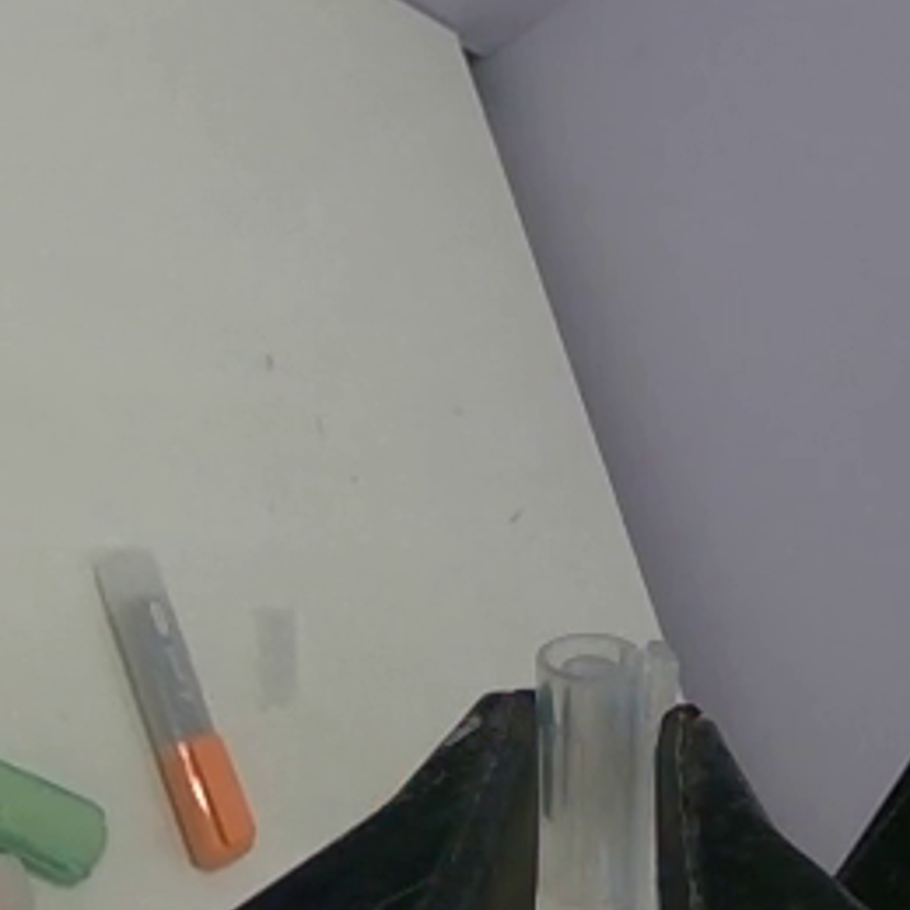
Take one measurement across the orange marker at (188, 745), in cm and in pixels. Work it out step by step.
Real size ~ 11.9 cm
Endpoints: (119, 555), (230, 861)
Apparent size = sqrt((230 - 119)**2 + (861 - 555)**2) = 326 px
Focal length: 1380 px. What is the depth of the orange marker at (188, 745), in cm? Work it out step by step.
Distance from the camera = focal length * real size / apparent size = 1380 * 11.9 / 326 = 50.4 cm
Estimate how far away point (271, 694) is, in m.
0.544
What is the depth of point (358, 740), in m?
0.576
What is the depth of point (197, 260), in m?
0.605
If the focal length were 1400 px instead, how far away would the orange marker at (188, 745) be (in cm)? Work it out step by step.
Distance from the camera = focal length * real size / apparent size = 1400 * 11.9 / 326 = 51.1 cm
